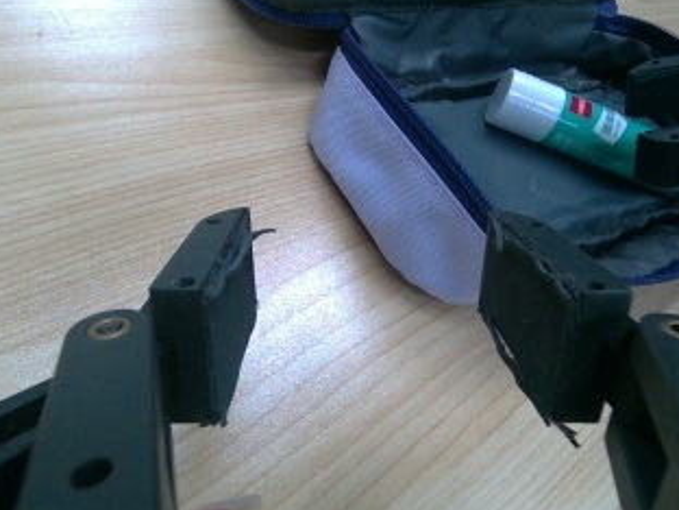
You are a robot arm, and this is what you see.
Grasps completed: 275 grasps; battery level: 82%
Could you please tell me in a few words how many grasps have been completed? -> 275 grasps
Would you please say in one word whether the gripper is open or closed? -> Open
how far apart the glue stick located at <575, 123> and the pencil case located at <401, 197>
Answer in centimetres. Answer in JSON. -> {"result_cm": 10.8}
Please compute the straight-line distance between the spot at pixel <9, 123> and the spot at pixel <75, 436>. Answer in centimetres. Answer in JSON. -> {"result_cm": 14.4}
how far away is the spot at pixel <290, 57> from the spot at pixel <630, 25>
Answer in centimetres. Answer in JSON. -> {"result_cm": 19.0}
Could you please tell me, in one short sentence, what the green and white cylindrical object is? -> It is a glue stick.
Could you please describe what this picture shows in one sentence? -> A black gripper with worn finger pads is over a light wood-grain surface, near an open, zippered pouch with a glue stick in it.
